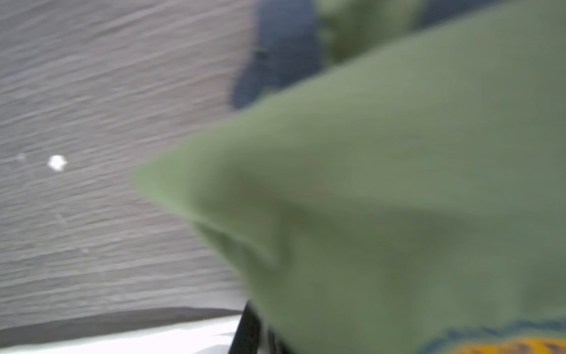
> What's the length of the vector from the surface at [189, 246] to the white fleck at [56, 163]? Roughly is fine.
3 inches
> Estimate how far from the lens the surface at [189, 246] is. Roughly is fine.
4 inches
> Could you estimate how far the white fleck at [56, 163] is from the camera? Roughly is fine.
4 inches
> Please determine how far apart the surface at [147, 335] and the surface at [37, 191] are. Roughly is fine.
3 inches
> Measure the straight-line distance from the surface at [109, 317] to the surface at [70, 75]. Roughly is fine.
4 inches
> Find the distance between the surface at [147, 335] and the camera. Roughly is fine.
4 inches
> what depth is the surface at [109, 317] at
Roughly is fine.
4 inches
